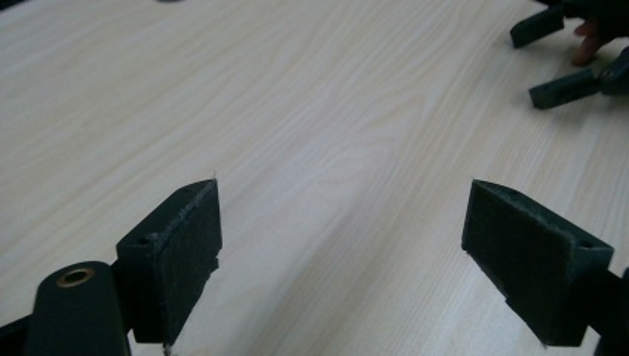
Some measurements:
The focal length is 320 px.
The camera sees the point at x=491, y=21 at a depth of 330 mm.
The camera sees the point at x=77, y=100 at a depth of 252 mm.
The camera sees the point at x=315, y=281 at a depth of 190 mm.
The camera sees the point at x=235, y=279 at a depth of 188 mm.
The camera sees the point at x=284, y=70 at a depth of 279 mm.
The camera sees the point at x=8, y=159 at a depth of 222 mm.
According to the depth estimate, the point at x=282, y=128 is 247 mm from the camera.
